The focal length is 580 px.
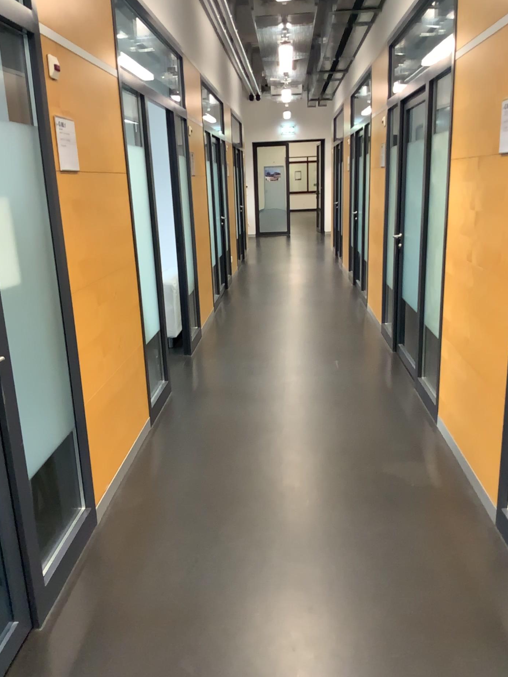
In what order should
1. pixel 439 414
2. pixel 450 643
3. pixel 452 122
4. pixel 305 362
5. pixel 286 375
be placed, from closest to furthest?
1. pixel 450 643
2. pixel 452 122
3. pixel 439 414
4. pixel 286 375
5. pixel 305 362

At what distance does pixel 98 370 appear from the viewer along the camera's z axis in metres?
2.75

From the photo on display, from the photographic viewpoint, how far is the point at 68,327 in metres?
2.38

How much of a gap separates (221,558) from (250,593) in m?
0.25

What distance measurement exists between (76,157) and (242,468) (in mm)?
1784

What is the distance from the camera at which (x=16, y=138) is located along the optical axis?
203 centimetres

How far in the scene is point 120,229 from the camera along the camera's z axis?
120 inches

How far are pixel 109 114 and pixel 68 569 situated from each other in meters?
2.10

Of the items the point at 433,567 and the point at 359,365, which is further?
the point at 359,365

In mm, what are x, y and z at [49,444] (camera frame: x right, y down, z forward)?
(-800, 413, 2264)

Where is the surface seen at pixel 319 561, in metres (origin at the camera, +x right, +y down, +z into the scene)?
(0.27, 0.91, 2.37)

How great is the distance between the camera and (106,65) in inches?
110

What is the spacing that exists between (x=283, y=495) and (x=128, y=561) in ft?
2.70

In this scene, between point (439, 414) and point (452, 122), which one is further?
point (439, 414)

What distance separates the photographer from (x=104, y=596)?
2.21m

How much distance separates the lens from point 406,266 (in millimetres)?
4247

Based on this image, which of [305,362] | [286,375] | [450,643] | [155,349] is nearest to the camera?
[450,643]

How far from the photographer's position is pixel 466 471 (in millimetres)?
2920

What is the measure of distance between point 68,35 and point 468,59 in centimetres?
178

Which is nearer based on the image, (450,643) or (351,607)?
(450,643)

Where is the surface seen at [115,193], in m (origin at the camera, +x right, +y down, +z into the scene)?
(-0.72, -0.75, 2.96)

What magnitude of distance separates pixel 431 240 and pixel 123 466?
2335 mm

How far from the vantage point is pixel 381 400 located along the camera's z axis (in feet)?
13.1
